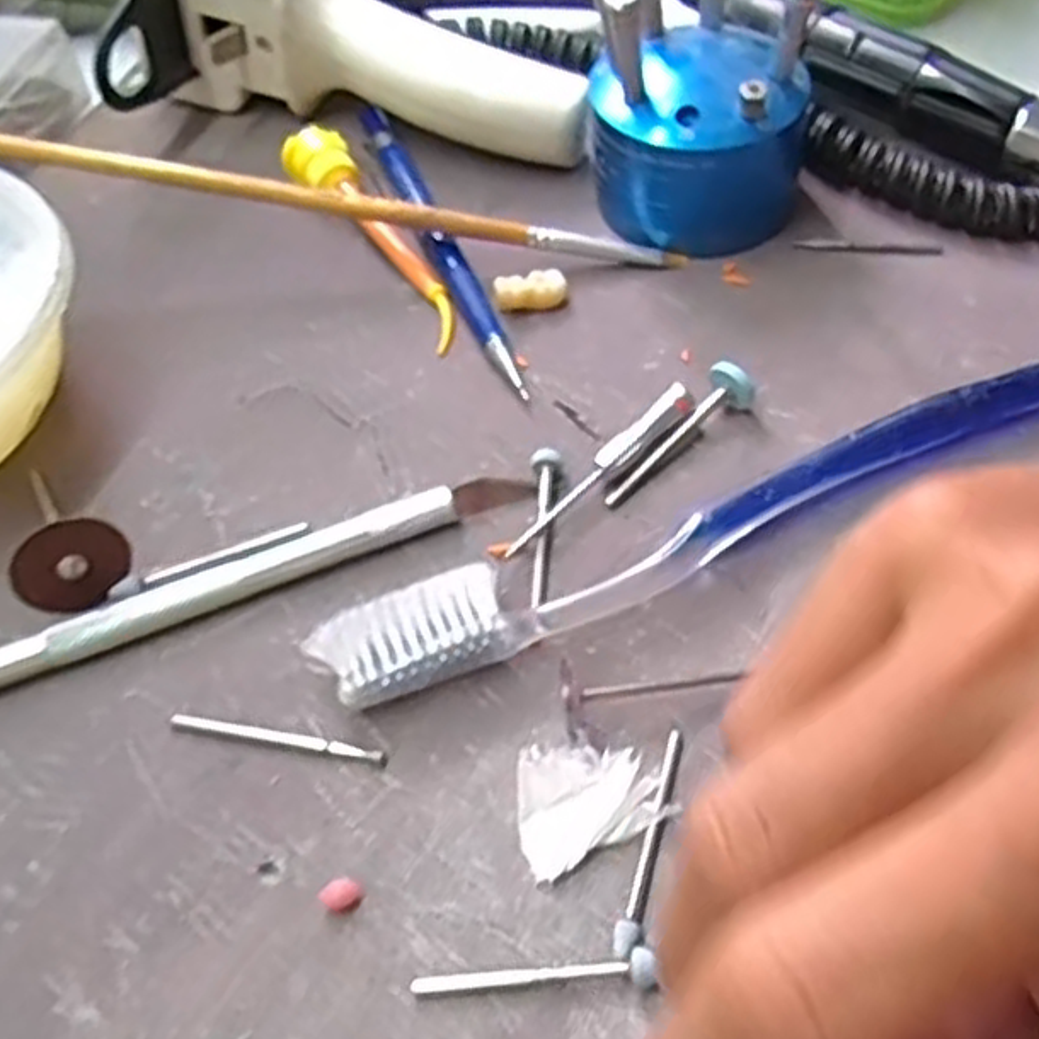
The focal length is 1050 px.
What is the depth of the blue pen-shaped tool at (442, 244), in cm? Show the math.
Edges: (363, 108), (528, 401)
True size across the view: about 9.4 cm
Apparent size = sqrt((528 - 363)^2 + (401 - 108)^2) = 336 px
Distance = focal length * true size / apparent size = 1050 * 9.4 / 336 = 29.4 cm
